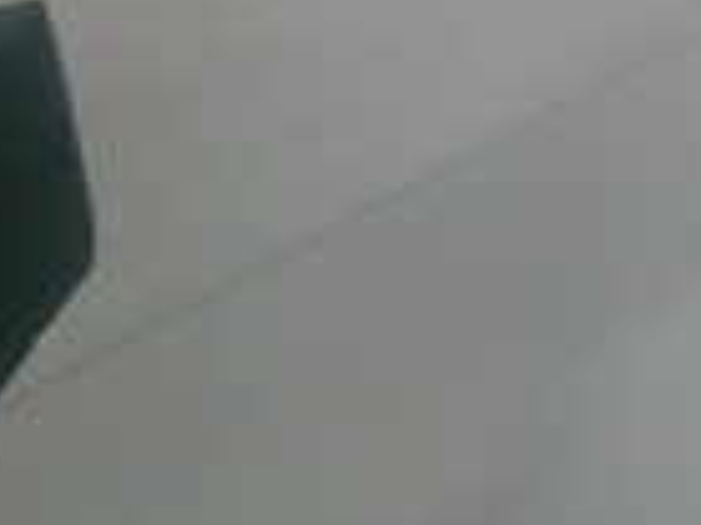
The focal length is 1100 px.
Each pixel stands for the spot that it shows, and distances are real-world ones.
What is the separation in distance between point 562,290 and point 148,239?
7.4 cm

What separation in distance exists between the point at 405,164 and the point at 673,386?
64mm

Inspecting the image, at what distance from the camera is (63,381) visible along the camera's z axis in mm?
193

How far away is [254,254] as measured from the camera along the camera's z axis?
7.92 inches

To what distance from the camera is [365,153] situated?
208 mm

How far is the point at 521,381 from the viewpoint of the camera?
0.193 metres

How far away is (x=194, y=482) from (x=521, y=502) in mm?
53

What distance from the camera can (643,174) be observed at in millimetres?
208

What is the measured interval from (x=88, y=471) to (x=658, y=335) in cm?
9.9

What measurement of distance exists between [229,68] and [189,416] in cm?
6.7

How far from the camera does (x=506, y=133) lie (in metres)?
0.210

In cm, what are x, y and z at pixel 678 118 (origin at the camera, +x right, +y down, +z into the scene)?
(6.6, -2.9, 21.2)

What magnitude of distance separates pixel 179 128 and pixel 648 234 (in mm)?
90

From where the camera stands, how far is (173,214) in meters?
0.204

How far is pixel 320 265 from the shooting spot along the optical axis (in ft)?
0.658

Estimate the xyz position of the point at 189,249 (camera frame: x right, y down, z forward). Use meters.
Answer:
(-0.027, -0.003, 0.201)

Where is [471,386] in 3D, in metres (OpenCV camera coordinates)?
(0.022, 0.021, 0.193)

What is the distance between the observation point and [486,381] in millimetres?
193
